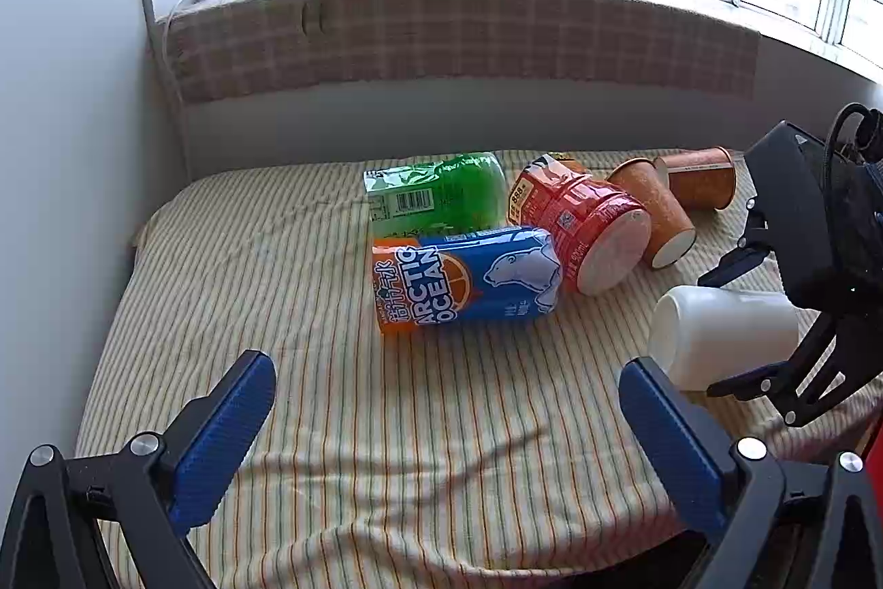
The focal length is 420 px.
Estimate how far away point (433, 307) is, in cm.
26.2
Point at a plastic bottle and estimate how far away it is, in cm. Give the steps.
Location: (450, 197)
Edges: (370, 209), (505, 187)
Apparent span = √((505 − 370)² + (209 − 187)²) = 137 px
True span ≈ 11.2 cm
Distance = focal length × true span ÷ apparent span = 420 × 11.2 ÷ 137 = 34.3 cm
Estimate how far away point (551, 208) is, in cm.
30.1
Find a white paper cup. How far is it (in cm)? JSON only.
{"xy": [707, 335], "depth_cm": 20.7}
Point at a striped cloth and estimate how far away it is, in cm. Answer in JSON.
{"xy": [416, 482], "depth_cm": 20.8}
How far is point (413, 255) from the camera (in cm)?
26.3
